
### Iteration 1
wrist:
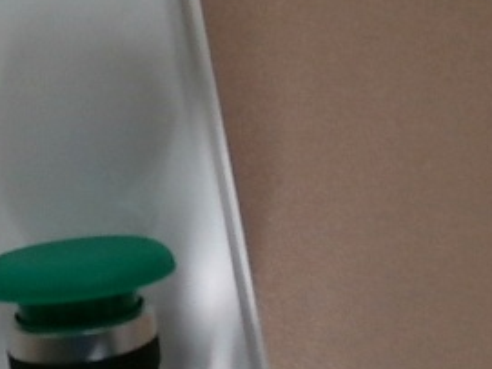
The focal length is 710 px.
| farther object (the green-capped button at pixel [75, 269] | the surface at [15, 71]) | The surface at [15, 71] |

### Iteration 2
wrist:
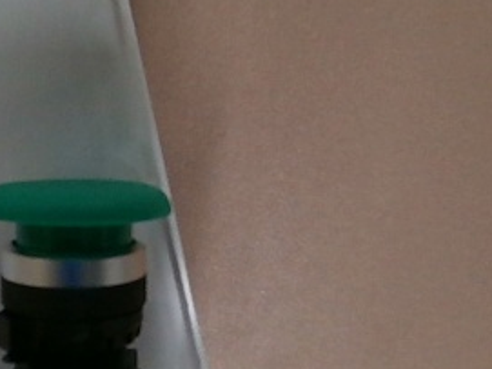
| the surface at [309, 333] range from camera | 0.250 m |

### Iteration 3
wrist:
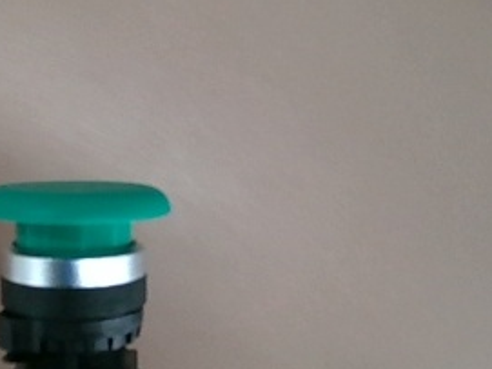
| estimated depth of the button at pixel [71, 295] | 0.132 m |
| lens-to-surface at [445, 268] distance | 0.351 m |
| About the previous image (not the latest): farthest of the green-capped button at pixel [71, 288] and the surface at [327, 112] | The surface at [327, 112] |
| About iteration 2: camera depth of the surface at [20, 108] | 0.159 m |
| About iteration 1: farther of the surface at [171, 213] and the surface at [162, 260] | The surface at [171, 213] |
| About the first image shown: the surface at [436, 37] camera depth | 0.242 m |
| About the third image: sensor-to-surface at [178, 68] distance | 0.311 m |
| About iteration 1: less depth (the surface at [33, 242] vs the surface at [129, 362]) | The surface at [129, 362] |
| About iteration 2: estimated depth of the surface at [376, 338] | 0.254 m |
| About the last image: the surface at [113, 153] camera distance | 0.305 m |
